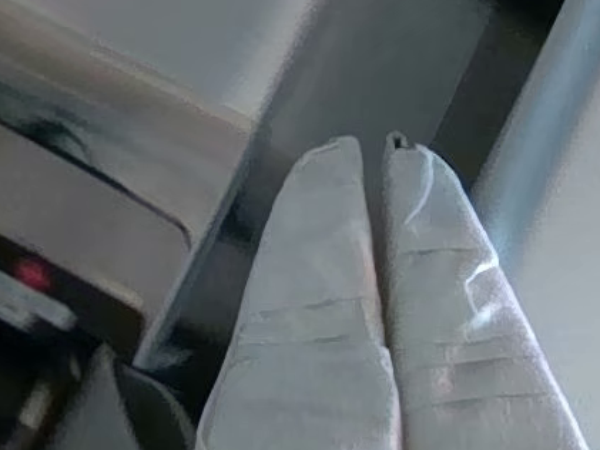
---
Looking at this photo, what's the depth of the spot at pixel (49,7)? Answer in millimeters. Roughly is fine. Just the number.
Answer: 367
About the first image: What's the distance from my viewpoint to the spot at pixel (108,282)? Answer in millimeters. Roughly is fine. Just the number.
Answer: 981
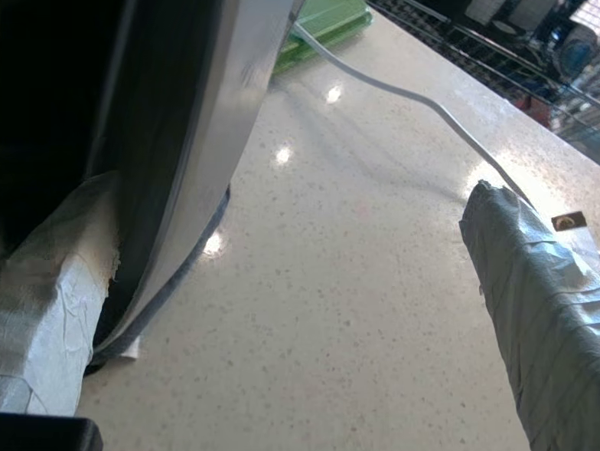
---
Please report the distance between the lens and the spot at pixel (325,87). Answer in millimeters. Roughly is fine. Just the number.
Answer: 511
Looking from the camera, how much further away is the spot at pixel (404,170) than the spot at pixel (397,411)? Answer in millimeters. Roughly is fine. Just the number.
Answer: 159
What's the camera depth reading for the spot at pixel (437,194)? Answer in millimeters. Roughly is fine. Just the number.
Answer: 482
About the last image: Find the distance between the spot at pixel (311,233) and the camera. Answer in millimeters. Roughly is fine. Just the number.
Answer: 384
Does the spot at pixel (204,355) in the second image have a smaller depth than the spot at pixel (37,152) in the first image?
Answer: Yes.
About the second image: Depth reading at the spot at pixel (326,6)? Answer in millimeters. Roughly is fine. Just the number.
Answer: 565
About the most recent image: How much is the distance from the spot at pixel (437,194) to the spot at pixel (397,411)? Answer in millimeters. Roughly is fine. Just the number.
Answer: 226
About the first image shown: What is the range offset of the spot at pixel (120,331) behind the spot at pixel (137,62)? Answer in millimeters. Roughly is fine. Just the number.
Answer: 609
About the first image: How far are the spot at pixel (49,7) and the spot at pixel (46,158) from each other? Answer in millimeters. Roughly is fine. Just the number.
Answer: 626
